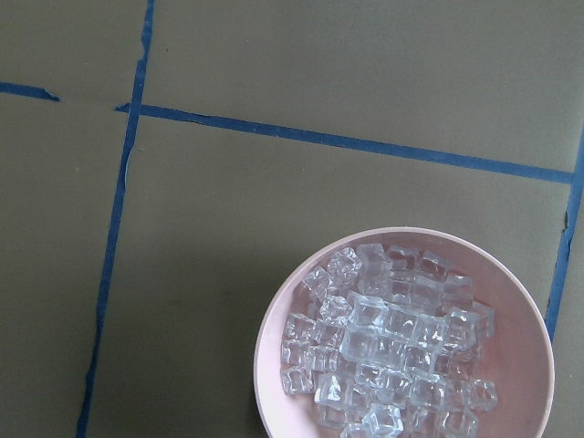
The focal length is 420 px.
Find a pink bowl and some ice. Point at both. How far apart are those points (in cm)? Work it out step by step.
Pink bowl: at (517, 359), depth ≈ 31.0 cm
Ice: at (484, 397), depth ≈ 32.6 cm
Offset in the image plane ≈ 3.9 cm
Depth offset = 32.6 - 31.0 = 1.6 cm
Total distance = sqrt(offset in the image plane^2 + depth offset^2) = sqrt(3.9^2 + 1.6^2) = 4.2 cm
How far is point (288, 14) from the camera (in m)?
0.382
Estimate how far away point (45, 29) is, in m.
0.399
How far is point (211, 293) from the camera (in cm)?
39.3
